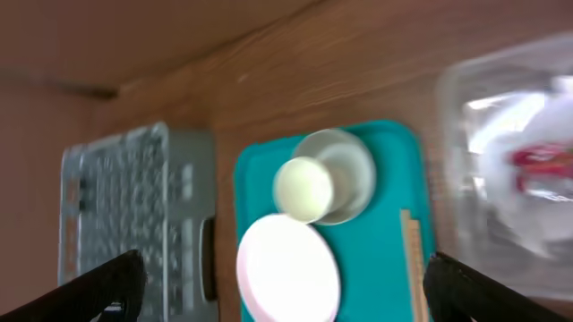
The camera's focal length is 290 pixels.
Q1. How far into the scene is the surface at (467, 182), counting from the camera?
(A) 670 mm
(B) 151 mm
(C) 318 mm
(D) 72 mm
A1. (C) 318 mm

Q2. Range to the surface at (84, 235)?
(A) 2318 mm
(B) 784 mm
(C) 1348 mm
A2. (B) 784 mm

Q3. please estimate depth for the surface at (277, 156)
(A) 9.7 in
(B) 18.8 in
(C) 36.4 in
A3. (B) 18.8 in

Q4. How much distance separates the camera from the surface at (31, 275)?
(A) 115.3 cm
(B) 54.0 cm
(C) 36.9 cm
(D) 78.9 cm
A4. (D) 78.9 cm

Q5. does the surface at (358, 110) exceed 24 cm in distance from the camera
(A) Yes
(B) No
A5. (A) Yes

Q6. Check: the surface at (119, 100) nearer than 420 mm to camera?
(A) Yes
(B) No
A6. (B) No

